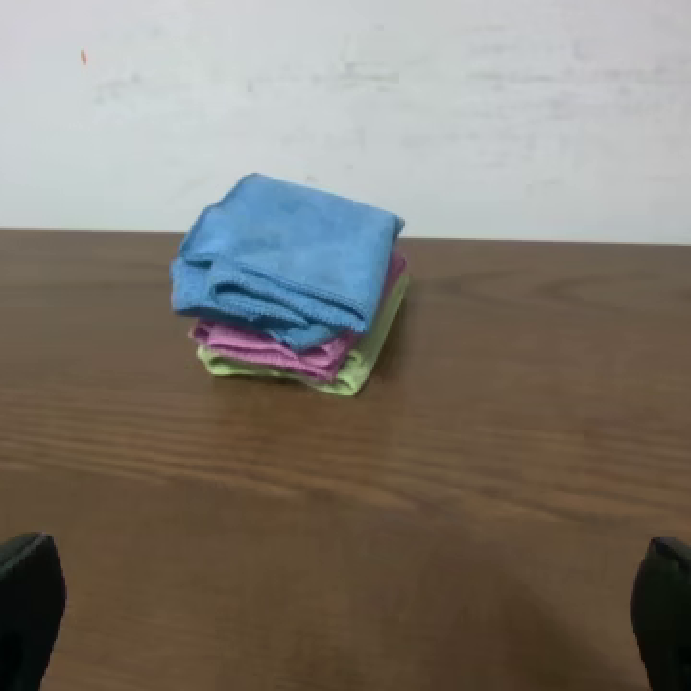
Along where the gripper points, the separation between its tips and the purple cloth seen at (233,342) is 28.3 cm.
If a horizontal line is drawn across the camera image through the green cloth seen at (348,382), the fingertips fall below it.
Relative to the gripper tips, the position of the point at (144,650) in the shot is lower.
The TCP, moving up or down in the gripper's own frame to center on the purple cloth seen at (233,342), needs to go 9.9 cm down.
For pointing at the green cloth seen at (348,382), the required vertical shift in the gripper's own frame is down.
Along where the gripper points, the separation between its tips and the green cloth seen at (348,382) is 27.9 cm.
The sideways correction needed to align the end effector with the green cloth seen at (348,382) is 0.4 cm to the right.
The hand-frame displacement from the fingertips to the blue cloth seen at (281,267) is 3.7 cm to the left, 5.1 cm down and 28.7 cm forward.
